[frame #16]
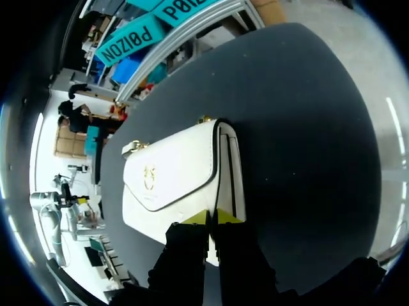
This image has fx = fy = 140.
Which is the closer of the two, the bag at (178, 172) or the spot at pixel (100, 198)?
the bag at (178, 172)

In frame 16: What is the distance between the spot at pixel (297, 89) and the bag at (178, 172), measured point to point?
0.151 m

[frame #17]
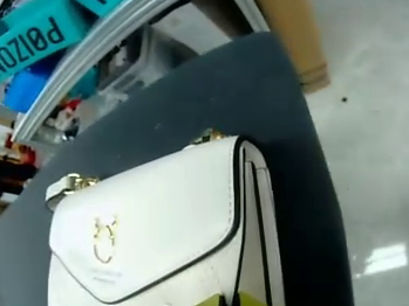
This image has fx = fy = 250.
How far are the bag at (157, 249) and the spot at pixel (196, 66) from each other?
0.177 m

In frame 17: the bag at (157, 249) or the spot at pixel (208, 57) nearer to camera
the bag at (157, 249)

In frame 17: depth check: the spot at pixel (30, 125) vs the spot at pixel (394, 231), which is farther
the spot at pixel (30, 125)

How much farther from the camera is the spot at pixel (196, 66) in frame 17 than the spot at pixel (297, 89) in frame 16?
0.128 m

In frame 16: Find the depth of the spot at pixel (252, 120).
0.138 m

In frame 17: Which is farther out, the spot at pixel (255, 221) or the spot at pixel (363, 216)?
the spot at pixel (363, 216)

